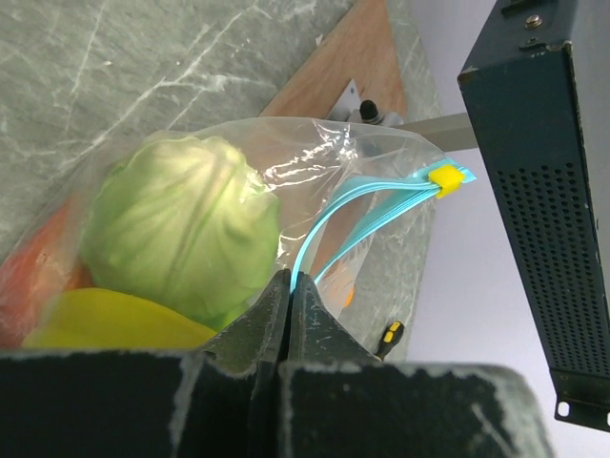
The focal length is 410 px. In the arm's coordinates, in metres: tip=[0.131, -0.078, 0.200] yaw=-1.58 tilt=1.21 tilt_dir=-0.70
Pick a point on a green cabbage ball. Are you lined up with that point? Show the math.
Green cabbage ball: pixel (182, 229)
Where the gripper would land if lowered straight down: (116, 255)
Gap right in the picture: about 0.021 m
Gap up in the picture: about 0.013 m
Picture right, in the arm's axes = (cos(yaw), sin(yaw)) = (cos(-1.58), sin(-1.58)) = (-0.009, -1.000)
Picture up, in the arm's axes = (-sin(yaw), cos(yaw)) = (1.000, -0.009)
Move = gap right * picture right + gap up * picture up = 0.021 * (-0.009, -1.000) + 0.013 * (1.000, -0.009) = (0.013, -0.021) m
New position = tip + move = (0.131, -0.078) + (0.013, -0.021) = (0.144, -0.099) m
Length of the move = sqrt(0.013^2 + (-0.021)^2) = 0.025 m
Lined up (within 0.02 m)? 0.025 >= 0.02, so no
